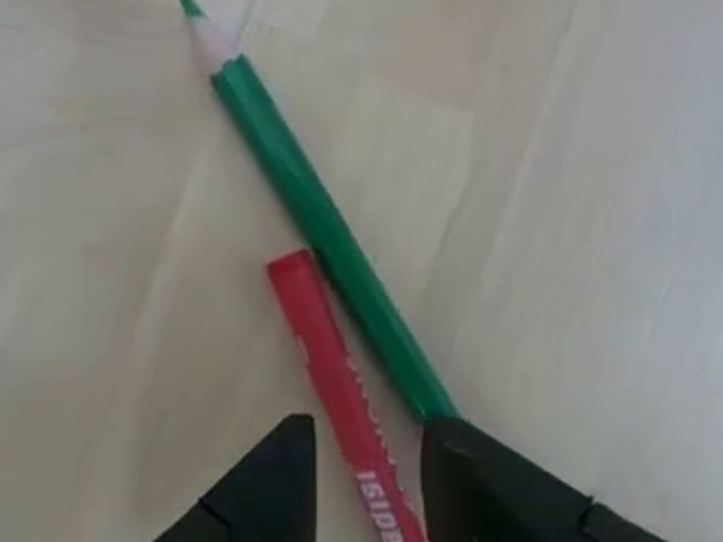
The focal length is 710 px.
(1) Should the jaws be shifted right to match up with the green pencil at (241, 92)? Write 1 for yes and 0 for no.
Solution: 0
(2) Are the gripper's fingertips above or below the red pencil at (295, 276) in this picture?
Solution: below
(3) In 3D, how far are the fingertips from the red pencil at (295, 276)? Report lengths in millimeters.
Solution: 34 millimeters
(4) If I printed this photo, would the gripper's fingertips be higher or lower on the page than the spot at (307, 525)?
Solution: higher
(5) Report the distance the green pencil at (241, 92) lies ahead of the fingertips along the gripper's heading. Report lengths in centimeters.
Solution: 3.3 centimeters
